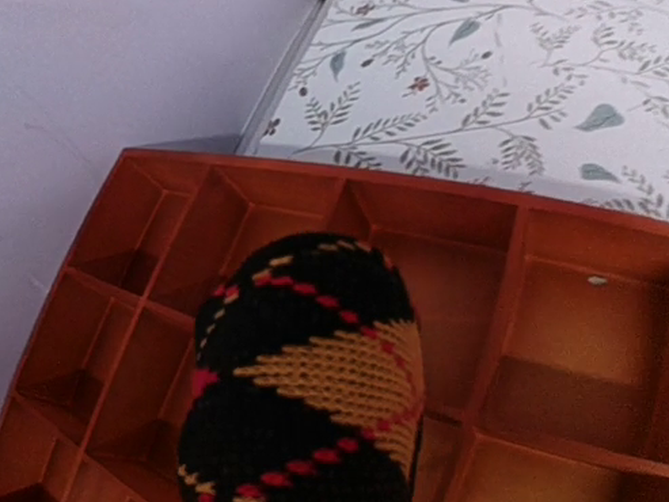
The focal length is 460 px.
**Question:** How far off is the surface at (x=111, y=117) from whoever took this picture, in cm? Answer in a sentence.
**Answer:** Its depth is about 27.9 cm.

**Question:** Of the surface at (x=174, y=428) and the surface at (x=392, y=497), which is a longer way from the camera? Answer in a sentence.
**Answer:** The surface at (x=174, y=428) is deeper.

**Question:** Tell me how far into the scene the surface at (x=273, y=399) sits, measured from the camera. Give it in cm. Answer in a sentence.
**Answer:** That's 6.4 cm.

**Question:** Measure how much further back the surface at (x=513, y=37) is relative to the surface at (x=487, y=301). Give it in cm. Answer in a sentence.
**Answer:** That's about 7.2 cm.

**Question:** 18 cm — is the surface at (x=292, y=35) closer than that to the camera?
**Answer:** no

